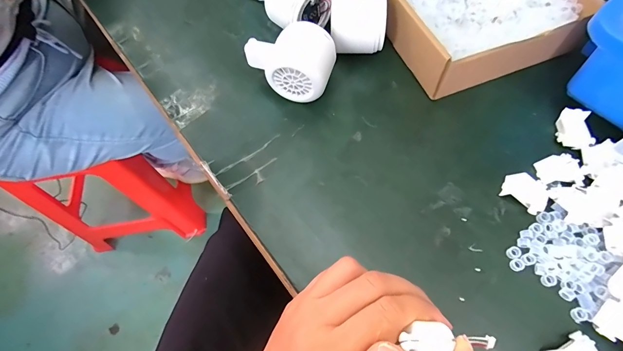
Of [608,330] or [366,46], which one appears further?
[366,46]

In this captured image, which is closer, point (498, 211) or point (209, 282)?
point (498, 211)

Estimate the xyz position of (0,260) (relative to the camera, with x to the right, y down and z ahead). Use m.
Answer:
(-0.996, 0.270, 1.068)

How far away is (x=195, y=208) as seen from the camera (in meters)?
1.042

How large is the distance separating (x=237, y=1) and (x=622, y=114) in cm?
40.8

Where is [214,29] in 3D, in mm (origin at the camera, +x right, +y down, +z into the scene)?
(-114, -171, 392)

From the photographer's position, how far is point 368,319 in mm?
172

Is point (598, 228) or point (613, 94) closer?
point (598, 228)

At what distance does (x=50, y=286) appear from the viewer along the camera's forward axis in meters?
1.042

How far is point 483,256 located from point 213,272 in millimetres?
314

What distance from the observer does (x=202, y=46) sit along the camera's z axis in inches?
14.92

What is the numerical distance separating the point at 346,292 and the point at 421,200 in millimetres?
129

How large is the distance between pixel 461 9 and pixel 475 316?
0.308m

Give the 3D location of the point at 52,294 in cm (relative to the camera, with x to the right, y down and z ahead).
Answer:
(-80.6, 36.9, 103.8)

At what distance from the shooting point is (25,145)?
0.546 metres

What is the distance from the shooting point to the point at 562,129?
300mm

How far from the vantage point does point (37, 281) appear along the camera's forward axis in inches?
40.86

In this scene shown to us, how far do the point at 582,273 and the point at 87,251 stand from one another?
123.5 cm

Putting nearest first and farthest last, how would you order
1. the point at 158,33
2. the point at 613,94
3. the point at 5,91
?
the point at 613,94, the point at 158,33, the point at 5,91

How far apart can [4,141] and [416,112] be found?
0.625 metres

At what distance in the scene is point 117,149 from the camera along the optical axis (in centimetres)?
59.9

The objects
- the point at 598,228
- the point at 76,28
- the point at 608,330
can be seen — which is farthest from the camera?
the point at 76,28

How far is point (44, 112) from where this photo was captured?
1.816ft
